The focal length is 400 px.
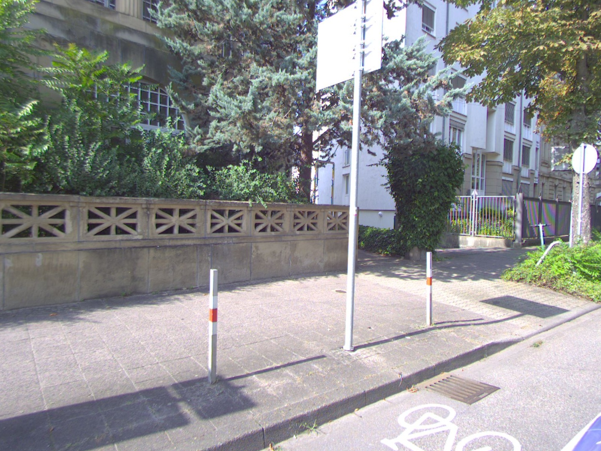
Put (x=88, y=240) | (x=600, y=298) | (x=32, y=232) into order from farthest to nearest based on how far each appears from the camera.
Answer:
(x=600, y=298) > (x=32, y=232) > (x=88, y=240)

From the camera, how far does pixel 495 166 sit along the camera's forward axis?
2856 centimetres

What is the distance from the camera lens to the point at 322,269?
8.32 meters

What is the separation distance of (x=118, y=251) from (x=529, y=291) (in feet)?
24.0

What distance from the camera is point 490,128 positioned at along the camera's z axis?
27.6 metres

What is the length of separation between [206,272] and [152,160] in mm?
1933

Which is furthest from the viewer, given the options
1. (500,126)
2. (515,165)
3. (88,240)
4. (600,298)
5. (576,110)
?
(515,165)

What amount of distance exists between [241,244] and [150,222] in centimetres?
164

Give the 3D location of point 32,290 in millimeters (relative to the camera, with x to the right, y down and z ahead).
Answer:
(-3336, 774, 4891)

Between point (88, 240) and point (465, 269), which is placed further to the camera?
point (465, 269)

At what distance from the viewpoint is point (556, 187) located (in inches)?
1453

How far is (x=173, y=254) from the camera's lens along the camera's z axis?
6.09 metres

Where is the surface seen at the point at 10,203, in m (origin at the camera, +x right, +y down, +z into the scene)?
(-3.50, -0.25, 4.73)

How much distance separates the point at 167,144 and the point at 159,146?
0.50ft

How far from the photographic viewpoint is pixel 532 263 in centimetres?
864

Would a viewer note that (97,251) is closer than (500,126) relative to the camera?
Yes

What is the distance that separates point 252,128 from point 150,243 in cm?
254

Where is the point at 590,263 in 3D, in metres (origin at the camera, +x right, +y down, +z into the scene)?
(5.81, 0.72, 8.01)

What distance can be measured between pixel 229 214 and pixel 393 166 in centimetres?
540

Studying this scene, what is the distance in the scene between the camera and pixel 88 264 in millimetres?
5284

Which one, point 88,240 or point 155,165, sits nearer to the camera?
point 88,240

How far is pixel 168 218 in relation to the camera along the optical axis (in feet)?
19.9

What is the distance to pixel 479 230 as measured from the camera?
17.6 metres
